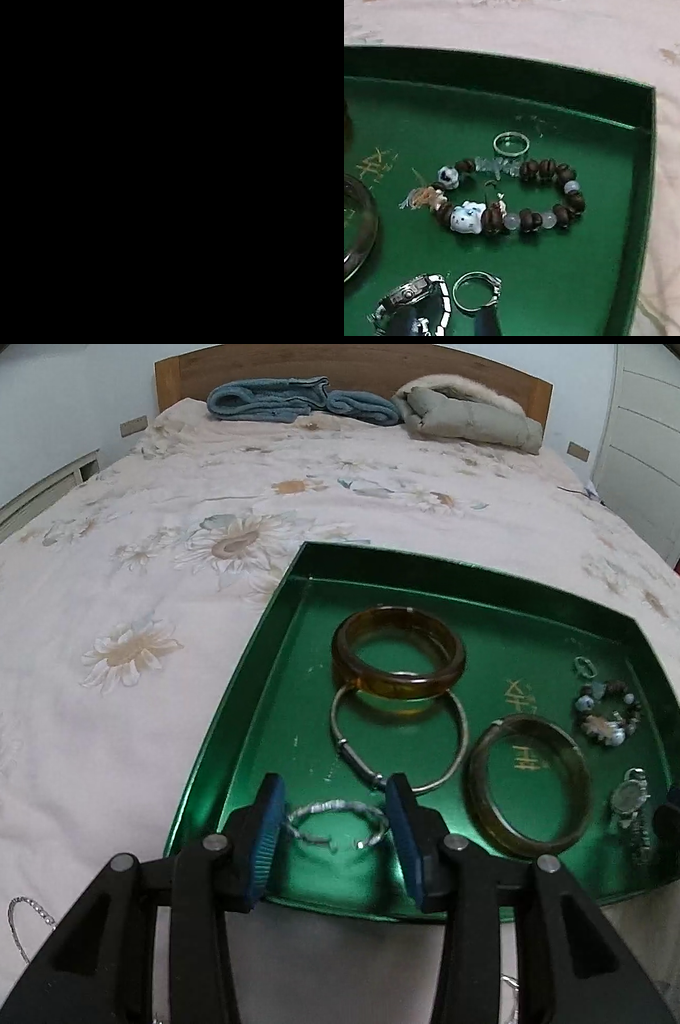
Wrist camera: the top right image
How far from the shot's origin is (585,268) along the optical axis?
154 millimetres

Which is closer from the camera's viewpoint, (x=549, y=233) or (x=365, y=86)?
(x=549, y=233)

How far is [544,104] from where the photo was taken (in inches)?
9.45

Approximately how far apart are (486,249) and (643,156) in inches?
3.96

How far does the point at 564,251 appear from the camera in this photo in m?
0.160

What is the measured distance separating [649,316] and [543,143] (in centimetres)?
11.6

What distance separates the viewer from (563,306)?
5.54 inches

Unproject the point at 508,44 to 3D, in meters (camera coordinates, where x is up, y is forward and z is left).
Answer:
(0.113, 0.313, 0.000)

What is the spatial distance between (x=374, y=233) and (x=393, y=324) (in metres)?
0.067

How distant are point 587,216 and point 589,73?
0.306ft

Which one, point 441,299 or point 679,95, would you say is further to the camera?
point 679,95

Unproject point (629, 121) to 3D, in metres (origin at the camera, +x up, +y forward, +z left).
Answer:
(0.032, 0.224, -0.077)

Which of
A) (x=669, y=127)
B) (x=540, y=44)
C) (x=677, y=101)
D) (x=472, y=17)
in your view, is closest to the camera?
(x=669, y=127)

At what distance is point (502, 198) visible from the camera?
0.178m

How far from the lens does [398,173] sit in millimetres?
193

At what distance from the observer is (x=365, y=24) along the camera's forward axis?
37.8 centimetres

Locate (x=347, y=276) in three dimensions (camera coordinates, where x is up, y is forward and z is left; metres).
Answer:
(-0.046, 0.136, 0.070)

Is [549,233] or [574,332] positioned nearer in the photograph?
[574,332]

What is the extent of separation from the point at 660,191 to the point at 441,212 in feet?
0.386

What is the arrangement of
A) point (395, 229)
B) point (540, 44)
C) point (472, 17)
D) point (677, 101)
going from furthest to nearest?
point (472, 17)
point (540, 44)
point (677, 101)
point (395, 229)

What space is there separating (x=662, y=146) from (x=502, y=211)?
0.118 m

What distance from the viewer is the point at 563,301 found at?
0.466 feet

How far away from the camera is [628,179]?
0.636 feet
